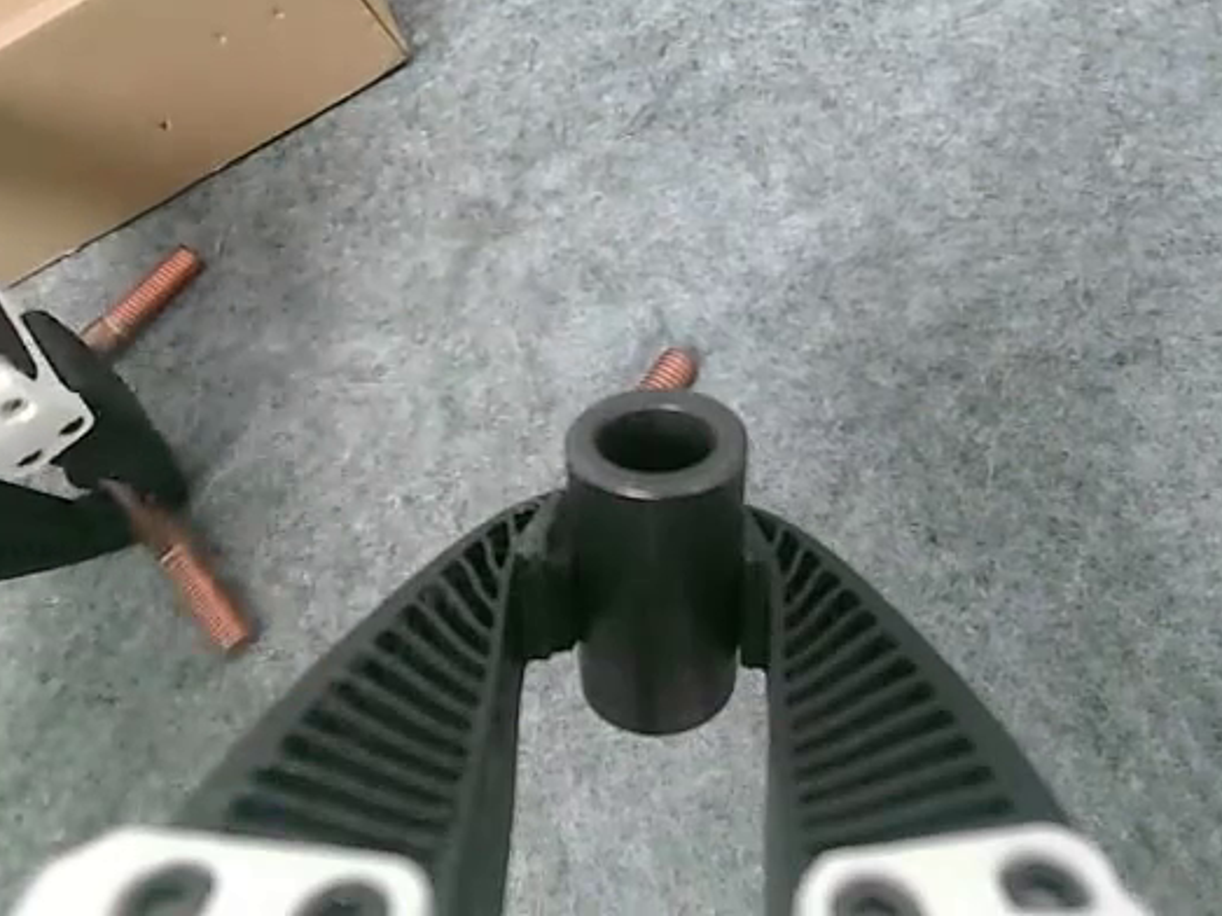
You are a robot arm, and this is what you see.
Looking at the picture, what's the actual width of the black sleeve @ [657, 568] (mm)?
21 millimeters
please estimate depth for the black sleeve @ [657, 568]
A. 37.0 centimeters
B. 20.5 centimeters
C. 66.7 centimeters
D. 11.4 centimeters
D
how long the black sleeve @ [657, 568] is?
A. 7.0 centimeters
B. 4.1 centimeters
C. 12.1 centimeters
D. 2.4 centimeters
B
